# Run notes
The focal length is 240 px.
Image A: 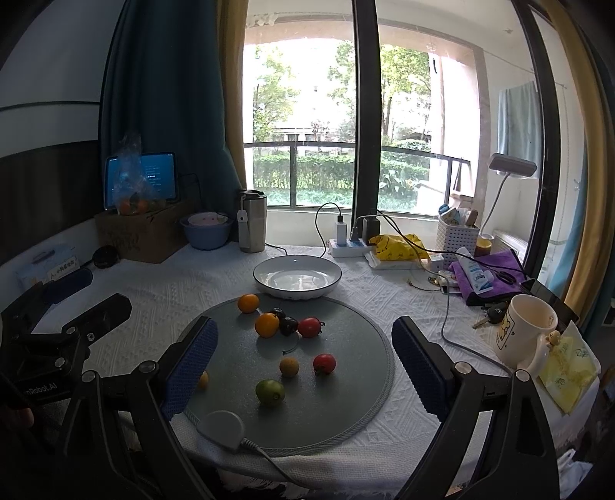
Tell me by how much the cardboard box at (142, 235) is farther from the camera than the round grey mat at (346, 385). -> around 25.8 cm
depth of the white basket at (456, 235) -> around 49.7 cm
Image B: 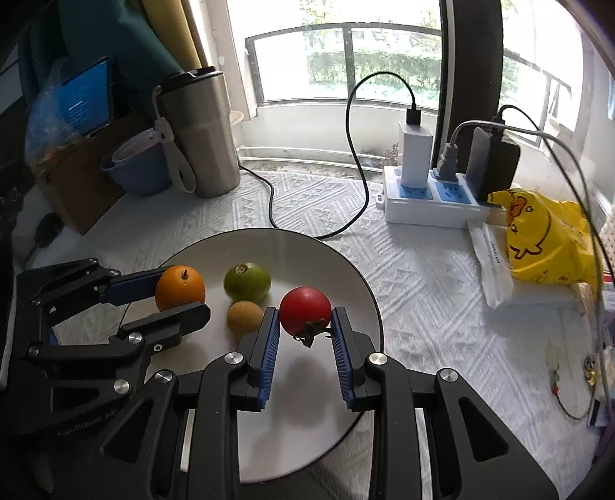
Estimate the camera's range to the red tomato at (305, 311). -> around 11.2 cm
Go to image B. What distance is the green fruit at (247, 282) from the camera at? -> around 15.0 cm
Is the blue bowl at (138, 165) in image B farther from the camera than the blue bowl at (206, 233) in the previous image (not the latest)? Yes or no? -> no
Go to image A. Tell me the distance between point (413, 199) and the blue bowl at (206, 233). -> around 204.1 cm
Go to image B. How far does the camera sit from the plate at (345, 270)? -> around 15.2 cm
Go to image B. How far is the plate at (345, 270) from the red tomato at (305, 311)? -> around 5.1 cm
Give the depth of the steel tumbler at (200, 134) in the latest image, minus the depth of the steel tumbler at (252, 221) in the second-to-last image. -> -38.5 cm
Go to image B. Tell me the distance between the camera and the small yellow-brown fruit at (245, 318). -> around 13.3 cm
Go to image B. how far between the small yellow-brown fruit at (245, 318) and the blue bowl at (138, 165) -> around 28.3 cm
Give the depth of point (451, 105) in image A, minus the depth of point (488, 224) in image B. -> 140.2 cm
